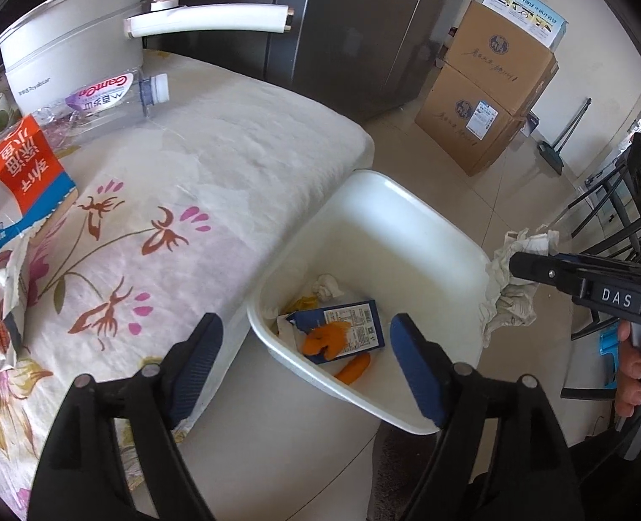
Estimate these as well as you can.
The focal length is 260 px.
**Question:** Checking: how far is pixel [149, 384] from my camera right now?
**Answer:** 6.0 centimeters

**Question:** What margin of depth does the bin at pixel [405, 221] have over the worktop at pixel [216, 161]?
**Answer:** 12.7 centimeters

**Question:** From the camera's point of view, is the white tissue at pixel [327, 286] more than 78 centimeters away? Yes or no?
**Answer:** no

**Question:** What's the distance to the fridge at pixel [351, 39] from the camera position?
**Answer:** 36.3 centimeters

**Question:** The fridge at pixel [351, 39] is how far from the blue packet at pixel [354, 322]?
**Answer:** 53.6 centimeters

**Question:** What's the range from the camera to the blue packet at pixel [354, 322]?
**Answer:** 43.6 centimeters

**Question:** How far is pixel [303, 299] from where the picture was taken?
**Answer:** 44.4 centimeters

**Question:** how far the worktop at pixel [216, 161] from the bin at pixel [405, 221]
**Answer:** 22.8 centimeters

